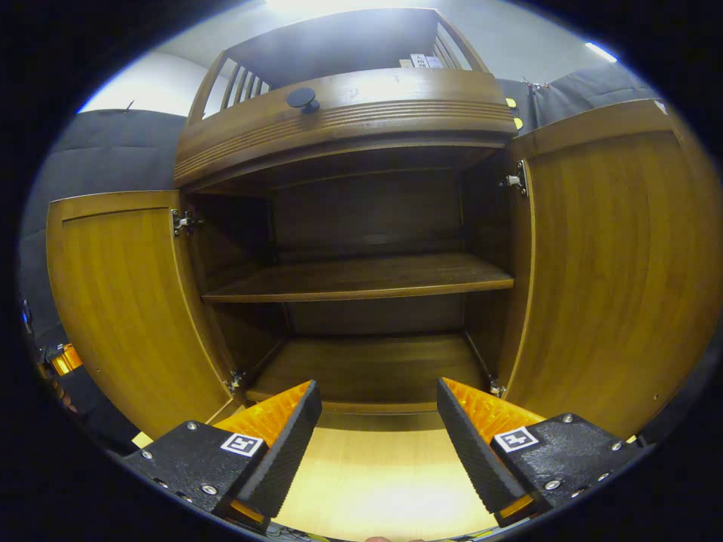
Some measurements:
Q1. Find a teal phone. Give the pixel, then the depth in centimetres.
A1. not in the image

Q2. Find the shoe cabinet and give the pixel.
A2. column 344, row 120

